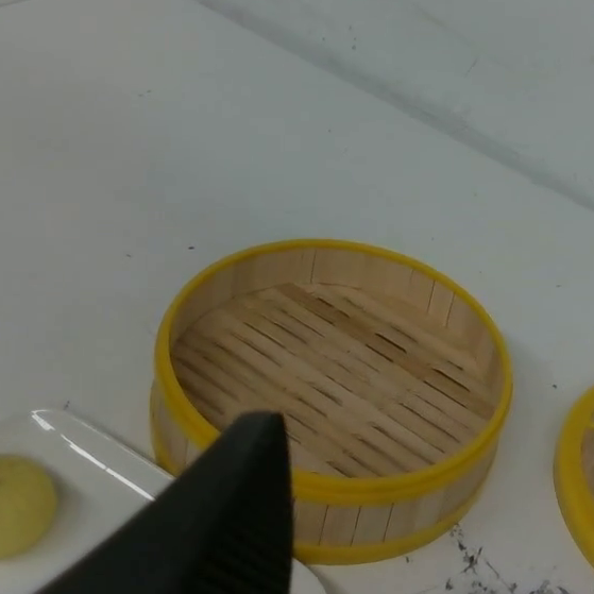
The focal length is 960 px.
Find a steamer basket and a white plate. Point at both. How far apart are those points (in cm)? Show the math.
Steamer basket: at (318, 329), depth ≈ 66.6 cm
White plate: at (109, 480), depth ≈ 55.7 cm
Difference across the image ≈ 13.0 cm
Depth difference = 66.6 − 55.7 = 10.9 cm
Straight-line distance = √(difference across the image² + depth difference²) = √(13.0² + 10.9²) = 17.0 cm
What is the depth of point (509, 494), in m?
0.615
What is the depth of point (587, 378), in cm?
71.7
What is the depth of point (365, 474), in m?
0.571
